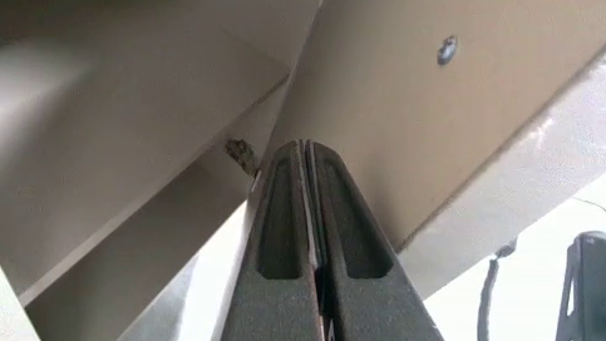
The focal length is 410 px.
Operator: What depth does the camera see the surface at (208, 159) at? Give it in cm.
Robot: I'd estimate 68.1 centimetres.
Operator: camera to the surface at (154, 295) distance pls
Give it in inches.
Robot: It's 22.0 inches away.
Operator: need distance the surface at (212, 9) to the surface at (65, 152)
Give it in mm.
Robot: They're about 267 millimetres apart.
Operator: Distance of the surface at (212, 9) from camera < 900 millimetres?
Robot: yes
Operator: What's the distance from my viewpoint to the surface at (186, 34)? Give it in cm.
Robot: Estimated at 49.1 centimetres.
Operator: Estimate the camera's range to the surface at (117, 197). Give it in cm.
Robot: 32.8 centimetres or so.
